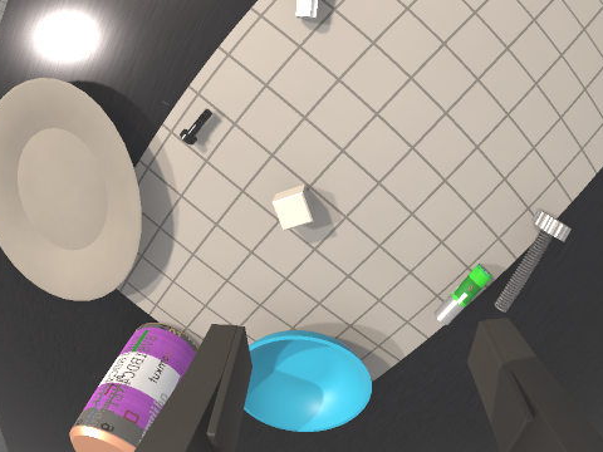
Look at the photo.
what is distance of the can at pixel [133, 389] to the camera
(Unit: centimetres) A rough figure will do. 21
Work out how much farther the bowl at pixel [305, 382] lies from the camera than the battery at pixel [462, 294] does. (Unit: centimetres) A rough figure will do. 5
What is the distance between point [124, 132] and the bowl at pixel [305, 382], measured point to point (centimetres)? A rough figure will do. 24
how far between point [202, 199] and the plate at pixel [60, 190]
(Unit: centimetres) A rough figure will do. 12
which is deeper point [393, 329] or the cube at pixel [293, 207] point [393, 329]
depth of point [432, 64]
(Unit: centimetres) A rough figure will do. 20
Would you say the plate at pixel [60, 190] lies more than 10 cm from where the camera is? yep
